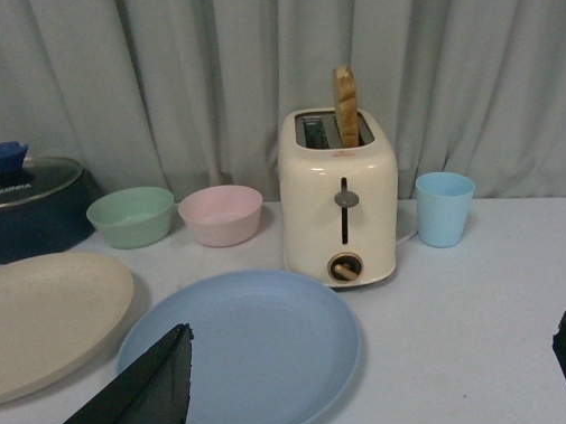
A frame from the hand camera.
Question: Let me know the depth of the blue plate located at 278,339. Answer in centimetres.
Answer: 45.5 cm

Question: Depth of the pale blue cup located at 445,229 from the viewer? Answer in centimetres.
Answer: 58.4 cm

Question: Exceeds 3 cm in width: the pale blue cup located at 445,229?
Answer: yep

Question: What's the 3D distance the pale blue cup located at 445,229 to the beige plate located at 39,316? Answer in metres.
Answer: 0.494 m

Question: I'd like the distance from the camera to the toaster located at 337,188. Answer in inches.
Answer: 17.9 in

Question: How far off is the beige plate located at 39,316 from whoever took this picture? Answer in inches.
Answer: 19.4 in

